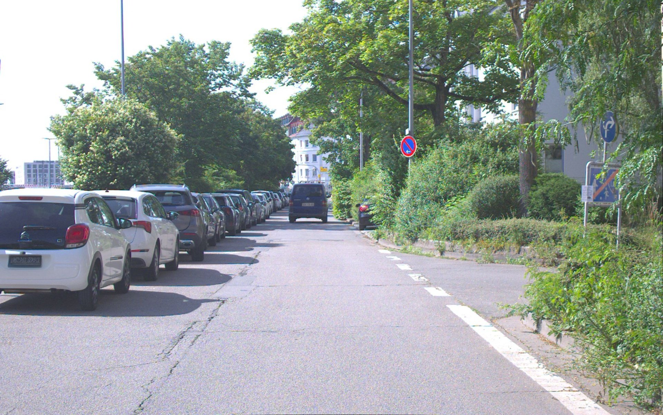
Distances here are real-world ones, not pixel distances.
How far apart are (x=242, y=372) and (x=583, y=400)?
2867 millimetres

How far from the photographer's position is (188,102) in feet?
163

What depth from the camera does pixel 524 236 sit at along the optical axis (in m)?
25.0

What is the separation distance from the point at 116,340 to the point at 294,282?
25.8 feet

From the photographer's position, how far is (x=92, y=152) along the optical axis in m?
32.9

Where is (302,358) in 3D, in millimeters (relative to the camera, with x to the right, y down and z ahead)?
(-240, 1387, 10691)

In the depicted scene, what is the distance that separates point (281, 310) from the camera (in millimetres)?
15107

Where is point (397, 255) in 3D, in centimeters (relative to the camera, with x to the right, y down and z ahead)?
(160, 120, 2760)

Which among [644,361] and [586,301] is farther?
[586,301]

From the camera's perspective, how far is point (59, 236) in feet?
46.6

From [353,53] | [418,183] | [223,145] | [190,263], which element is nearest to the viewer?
[190,263]

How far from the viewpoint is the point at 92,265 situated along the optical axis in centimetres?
1416

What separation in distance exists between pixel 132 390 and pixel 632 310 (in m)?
3.86

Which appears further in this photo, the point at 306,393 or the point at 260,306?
the point at 260,306

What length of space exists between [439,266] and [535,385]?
14.3 meters

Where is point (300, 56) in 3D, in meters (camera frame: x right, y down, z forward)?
(-0.86, -4.41, 35.89)

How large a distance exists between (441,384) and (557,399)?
1.04 metres

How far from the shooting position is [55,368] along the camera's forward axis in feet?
33.0

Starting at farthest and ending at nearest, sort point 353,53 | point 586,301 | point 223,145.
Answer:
point 223,145 > point 353,53 > point 586,301

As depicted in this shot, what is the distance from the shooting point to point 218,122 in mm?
54766

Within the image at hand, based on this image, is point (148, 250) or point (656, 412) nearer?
point (656, 412)

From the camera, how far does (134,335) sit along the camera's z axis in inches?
483

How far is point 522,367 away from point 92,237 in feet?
19.9
